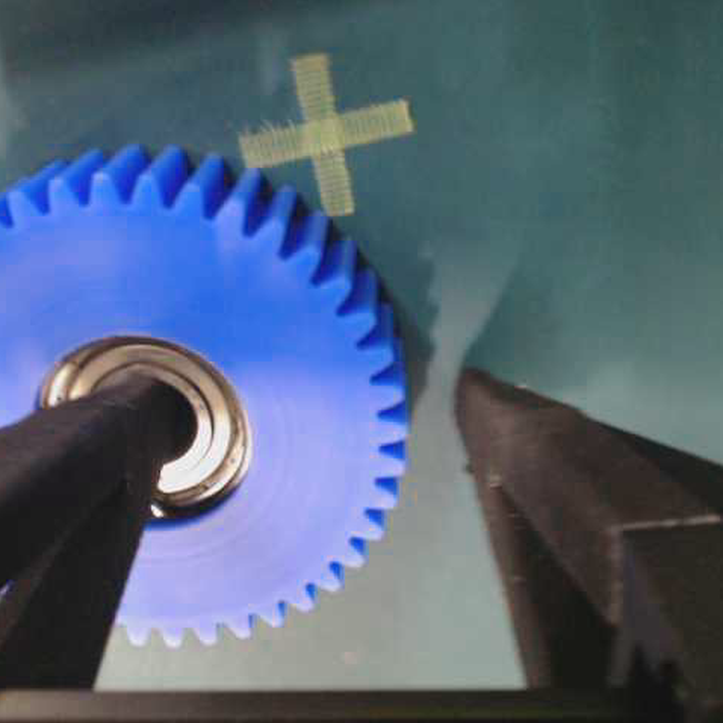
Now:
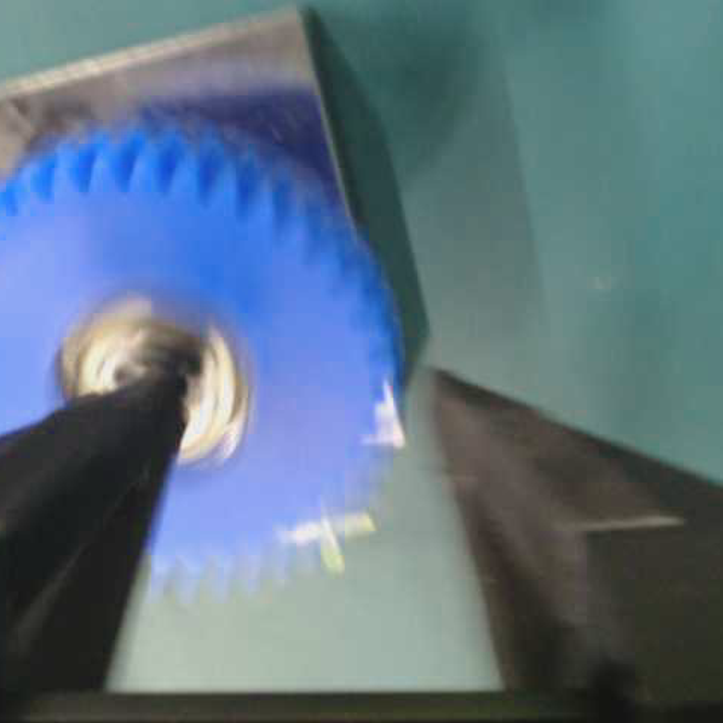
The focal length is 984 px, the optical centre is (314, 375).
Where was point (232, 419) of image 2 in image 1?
moved
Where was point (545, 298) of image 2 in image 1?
out of view
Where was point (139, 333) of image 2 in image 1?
moved
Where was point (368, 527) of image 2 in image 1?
[403, 130]
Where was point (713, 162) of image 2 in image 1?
out of view
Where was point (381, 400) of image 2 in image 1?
moved
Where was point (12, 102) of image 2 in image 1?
out of view
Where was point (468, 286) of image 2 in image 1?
out of view
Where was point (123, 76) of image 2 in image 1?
out of view
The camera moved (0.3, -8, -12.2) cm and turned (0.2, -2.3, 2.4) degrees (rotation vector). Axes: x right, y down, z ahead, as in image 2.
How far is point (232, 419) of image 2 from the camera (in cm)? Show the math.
Match in image 1: it moved, so can't triangulate
Estimated depth ≈ 17.0 cm
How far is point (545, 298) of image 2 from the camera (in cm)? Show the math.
Match in image 1: out of view, so can't triangulate
Estimated depth ≈ 24.2 cm
